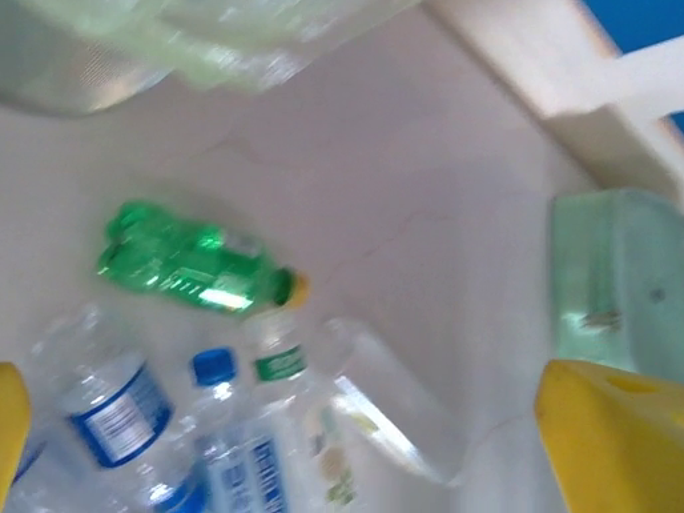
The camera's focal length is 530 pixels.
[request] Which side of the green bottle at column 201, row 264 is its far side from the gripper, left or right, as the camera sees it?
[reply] left
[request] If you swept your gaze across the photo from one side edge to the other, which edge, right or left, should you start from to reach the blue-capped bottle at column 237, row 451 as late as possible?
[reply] right
